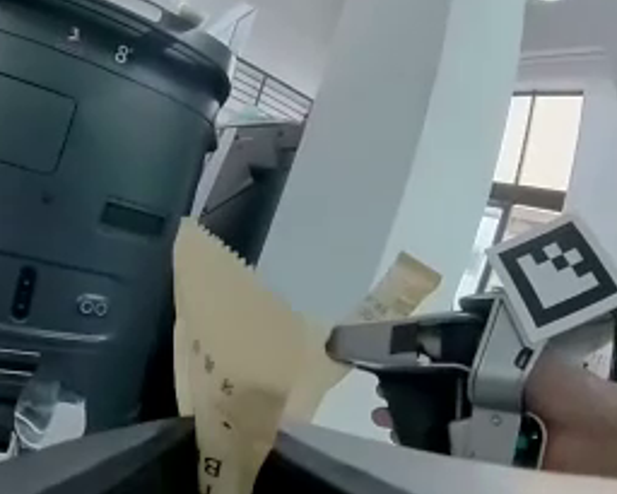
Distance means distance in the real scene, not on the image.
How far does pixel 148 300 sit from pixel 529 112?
6.681 m

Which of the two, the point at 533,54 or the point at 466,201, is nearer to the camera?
the point at 466,201

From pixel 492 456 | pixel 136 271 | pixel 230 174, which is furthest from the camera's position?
pixel 230 174

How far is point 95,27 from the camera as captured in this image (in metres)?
0.424

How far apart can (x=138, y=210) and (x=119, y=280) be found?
12.4 cm

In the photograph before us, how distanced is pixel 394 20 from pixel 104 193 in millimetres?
512

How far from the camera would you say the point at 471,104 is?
47.9cm

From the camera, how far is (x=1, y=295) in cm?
41.6

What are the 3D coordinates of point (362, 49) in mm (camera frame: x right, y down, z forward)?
(95, -306, 539)

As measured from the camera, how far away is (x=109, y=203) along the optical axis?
50.5 centimetres

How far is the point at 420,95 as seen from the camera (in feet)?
1.436

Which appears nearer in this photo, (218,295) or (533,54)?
(218,295)

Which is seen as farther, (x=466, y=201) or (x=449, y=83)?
(x=466, y=201)

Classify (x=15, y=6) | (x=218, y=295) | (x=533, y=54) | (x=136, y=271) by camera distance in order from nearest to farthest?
1. (x=218, y=295)
2. (x=15, y=6)
3. (x=136, y=271)
4. (x=533, y=54)

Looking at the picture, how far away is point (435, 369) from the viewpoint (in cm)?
21.9

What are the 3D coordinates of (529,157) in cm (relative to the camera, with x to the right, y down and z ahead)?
(348.4, -133.9, 548.1)

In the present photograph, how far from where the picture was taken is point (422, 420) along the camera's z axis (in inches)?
8.72

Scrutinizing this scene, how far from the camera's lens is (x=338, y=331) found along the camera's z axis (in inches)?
10.64

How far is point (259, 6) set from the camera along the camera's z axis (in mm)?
5032

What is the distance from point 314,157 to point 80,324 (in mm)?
471

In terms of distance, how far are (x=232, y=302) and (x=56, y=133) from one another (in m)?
0.506

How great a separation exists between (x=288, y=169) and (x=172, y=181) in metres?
0.348

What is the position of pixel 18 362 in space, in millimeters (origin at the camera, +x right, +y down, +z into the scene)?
(-451, 194, 447)
